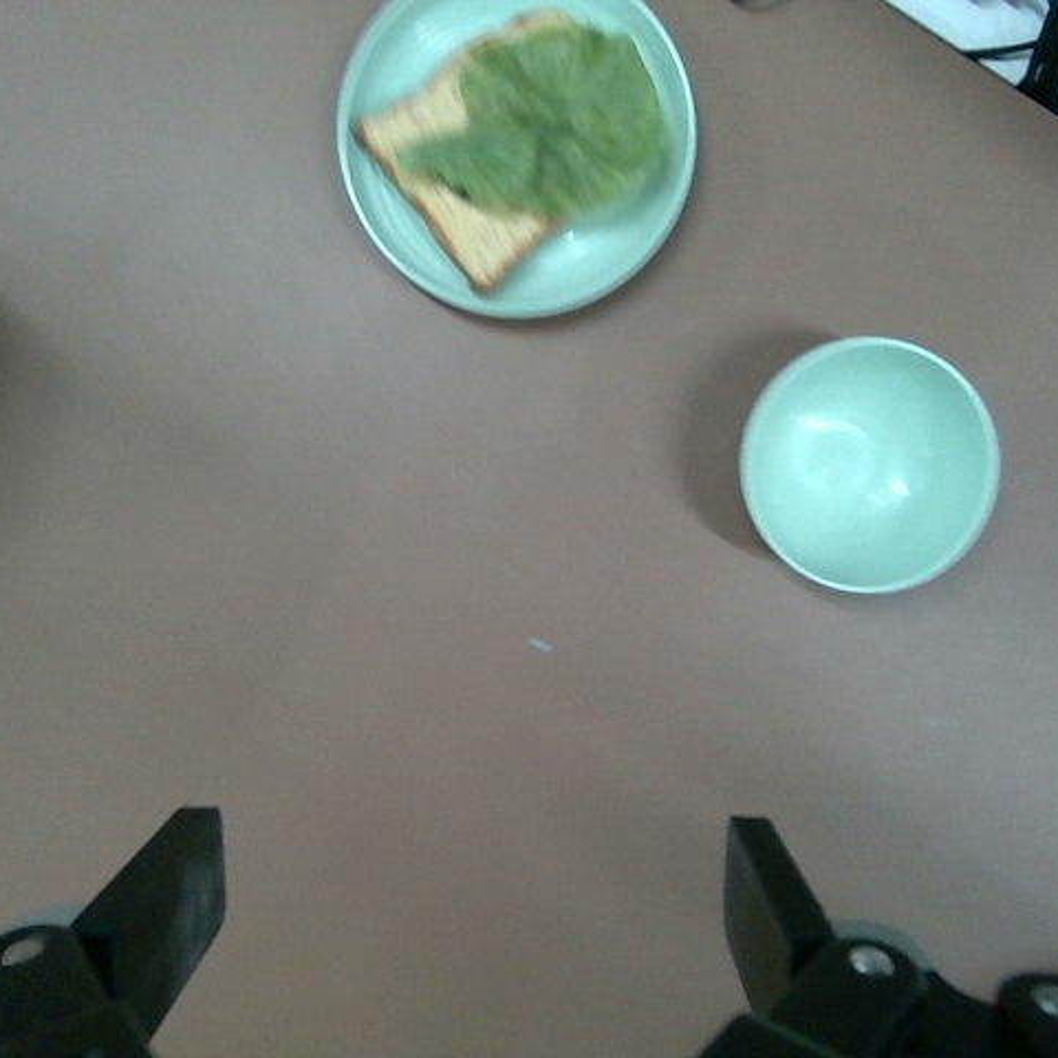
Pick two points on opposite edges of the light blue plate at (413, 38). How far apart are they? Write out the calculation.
Real span ≈ 20.0 cm
Edges: (340, 158), (695, 158)
Span in the image = 695 - 340 = 355 px
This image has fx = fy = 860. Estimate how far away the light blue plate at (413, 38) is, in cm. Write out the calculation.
Depth = focal length * real span / span in the image = 860 * 20.0 / 355 = 48.5 cm
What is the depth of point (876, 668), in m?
0.51
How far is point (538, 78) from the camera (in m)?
0.46
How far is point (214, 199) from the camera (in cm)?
50.2
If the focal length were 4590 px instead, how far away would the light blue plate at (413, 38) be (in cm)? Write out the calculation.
Depth = focal length * real span / span in the image = 4590 * 20.0 / 355 = 258.6 cm
